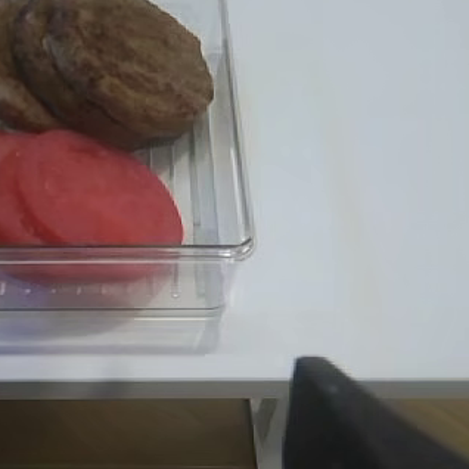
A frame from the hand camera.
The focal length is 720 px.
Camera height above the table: 26.9 centimeters
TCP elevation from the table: 15.5 centimeters
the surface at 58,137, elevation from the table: 3.5 centimeters
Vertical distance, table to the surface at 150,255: 4.7 centimeters
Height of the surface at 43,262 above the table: 4.5 centimeters
